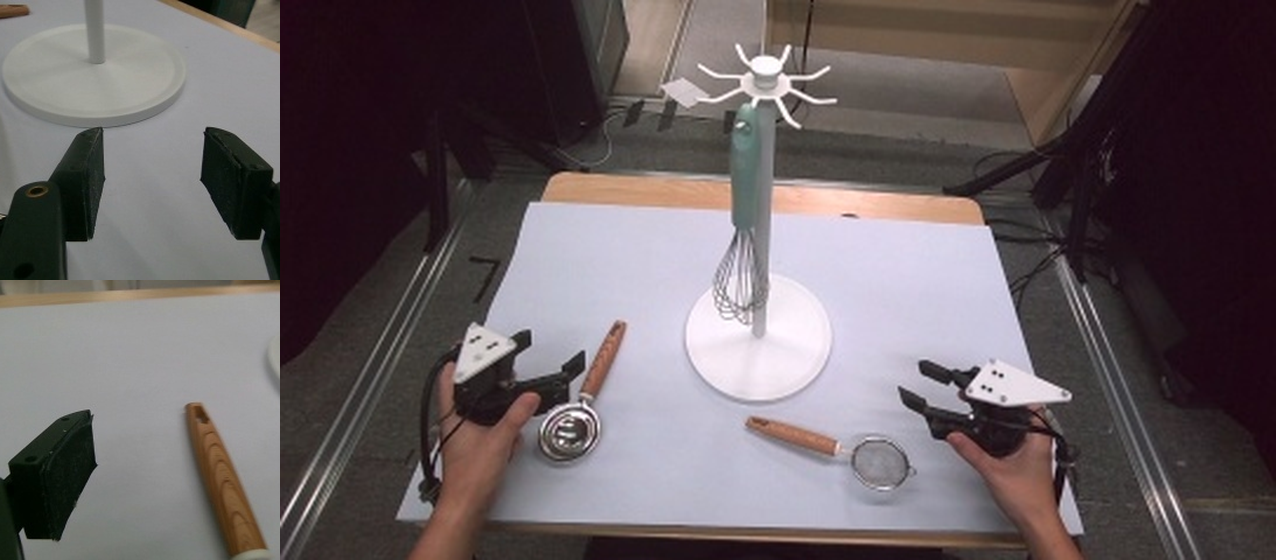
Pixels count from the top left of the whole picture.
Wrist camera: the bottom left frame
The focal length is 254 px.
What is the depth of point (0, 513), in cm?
5.2
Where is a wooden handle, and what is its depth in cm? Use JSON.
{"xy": [221, 477], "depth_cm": 15.6}
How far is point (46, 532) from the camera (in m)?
0.069
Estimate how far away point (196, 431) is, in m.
0.187
